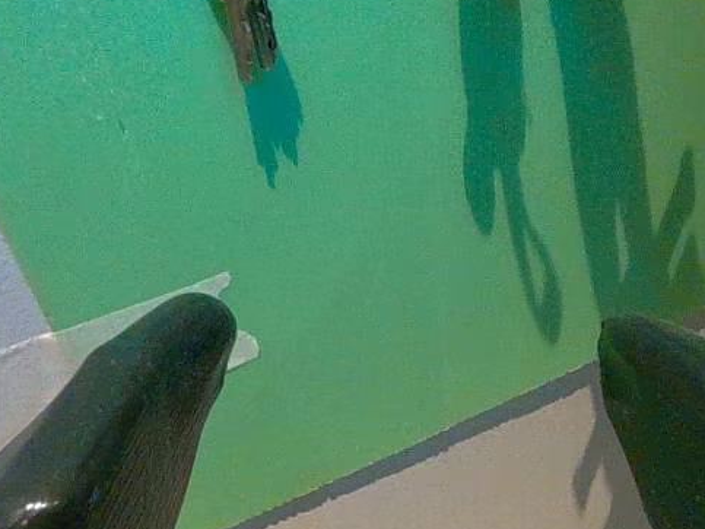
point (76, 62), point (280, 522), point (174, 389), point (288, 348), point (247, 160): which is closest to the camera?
point (174, 389)

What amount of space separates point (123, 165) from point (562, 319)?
0.239 metres

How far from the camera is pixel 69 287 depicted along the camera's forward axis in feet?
0.719

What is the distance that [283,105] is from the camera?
21.9 cm

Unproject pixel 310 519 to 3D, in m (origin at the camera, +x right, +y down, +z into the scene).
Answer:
(-0.023, 0.140, 0.322)

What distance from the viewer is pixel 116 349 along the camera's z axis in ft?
0.253

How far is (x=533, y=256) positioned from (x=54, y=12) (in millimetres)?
227

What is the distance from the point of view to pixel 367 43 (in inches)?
8.75

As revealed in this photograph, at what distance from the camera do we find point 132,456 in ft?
0.216

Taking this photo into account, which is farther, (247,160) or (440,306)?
(440,306)

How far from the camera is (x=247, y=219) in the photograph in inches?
9.13

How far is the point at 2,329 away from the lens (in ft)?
0.718

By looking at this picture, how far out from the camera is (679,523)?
7.7 cm

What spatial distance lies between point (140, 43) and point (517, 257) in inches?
7.57

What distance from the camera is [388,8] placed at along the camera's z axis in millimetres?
220

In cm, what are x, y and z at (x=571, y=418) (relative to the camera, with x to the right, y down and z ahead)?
(14.5, 10.2, 38.8)

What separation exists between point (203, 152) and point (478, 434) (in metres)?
0.236

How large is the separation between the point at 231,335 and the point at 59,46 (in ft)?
0.450

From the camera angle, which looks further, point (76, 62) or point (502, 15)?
point (502, 15)

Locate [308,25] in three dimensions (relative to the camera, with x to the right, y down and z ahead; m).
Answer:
(-0.015, -0.084, 0.212)

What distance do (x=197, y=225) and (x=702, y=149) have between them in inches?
10.42

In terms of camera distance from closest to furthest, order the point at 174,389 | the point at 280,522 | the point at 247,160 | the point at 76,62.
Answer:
1. the point at 174,389
2. the point at 76,62
3. the point at 247,160
4. the point at 280,522
